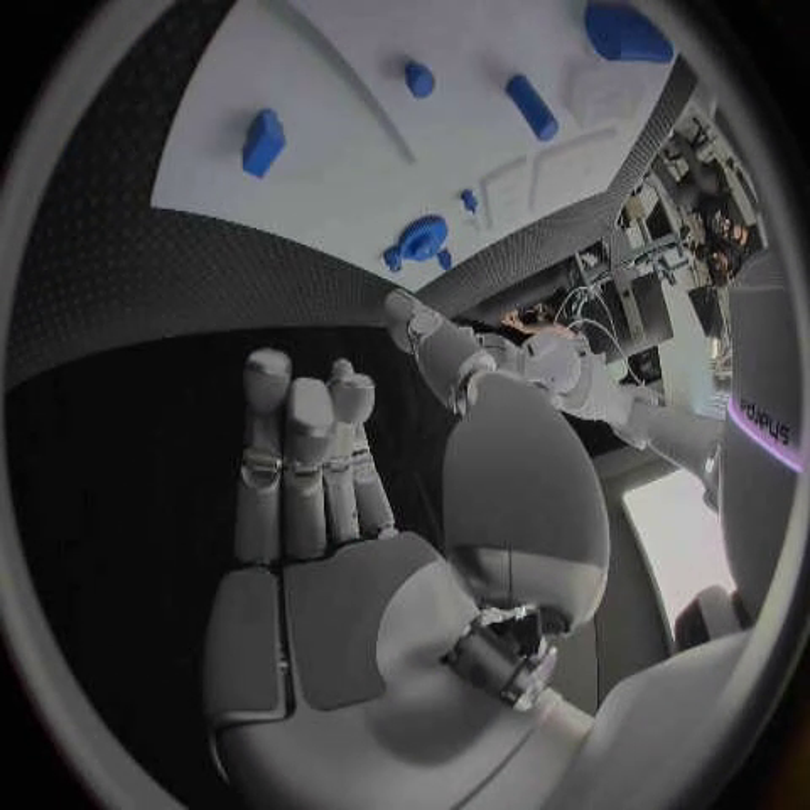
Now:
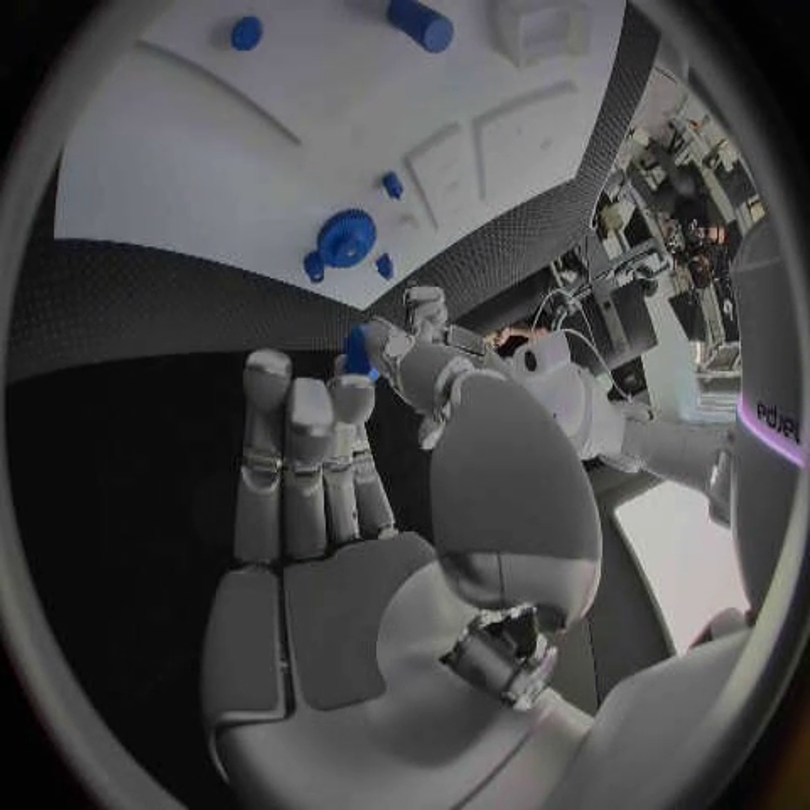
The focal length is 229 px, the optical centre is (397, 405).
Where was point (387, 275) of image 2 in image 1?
[446, 266]
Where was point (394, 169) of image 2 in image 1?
[471, 187]
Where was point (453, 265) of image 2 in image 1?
[494, 256]
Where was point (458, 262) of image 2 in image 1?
[499, 253]
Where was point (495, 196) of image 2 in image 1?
[540, 207]
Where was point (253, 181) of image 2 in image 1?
[367, 187]
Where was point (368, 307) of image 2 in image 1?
[419, 290]
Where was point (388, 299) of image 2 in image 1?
[437, 284]
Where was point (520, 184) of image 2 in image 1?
[561, 197]
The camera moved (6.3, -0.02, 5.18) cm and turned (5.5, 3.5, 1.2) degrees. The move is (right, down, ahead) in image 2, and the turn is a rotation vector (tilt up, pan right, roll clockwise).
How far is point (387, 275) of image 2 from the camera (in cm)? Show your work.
In image 1: (446, 266)
Lens distortion: too large to triangulate
Depth ≈ 26.6 cm
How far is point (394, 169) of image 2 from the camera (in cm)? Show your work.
In image 1: (471, 187)
Lens distortion: too large to triangulate
Depth ≈ 15.6 cm
